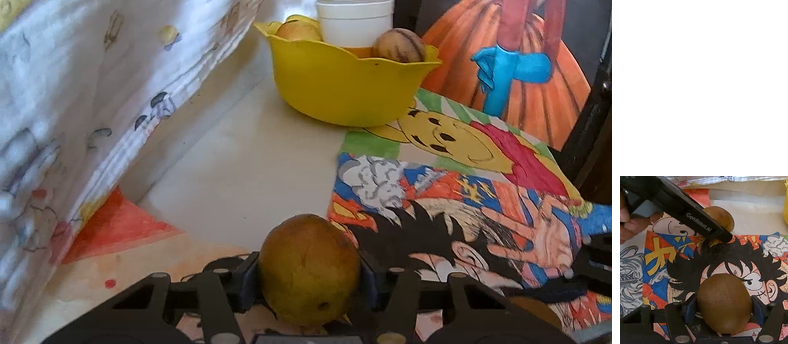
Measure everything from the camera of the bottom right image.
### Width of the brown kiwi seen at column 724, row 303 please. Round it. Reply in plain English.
The brown kiwi seen at column 724, row 303 measures 0.05 m across.

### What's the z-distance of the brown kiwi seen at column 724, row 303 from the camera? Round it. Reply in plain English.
From the lens, the brown kiwi seen at column 724, row 303 is about 0.12 m away.

